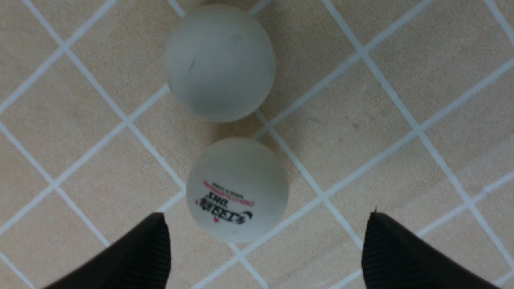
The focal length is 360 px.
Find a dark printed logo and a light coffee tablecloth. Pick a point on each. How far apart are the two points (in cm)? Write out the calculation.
Dark printed logo: at (221, 208), depth ≈ 12.1 cm
Light coffee tablecloth: at (402, 80), depth ≈ 14.6 cm
Difference in the image plane ≈ 8.5 cm
Depth difference = 14.6 - 12.1 = 2.5 cm
Straight-line distance = sqrt(difference in the image plane^2 + depth difference^2) = sqrt(8.5^2 + 2.5^2) = 8.9 cm
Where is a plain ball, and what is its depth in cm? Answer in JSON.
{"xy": [220, 62], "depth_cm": 11.2}
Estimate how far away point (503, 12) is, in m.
0.138
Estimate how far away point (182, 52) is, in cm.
11.3
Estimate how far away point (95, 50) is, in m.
0.150
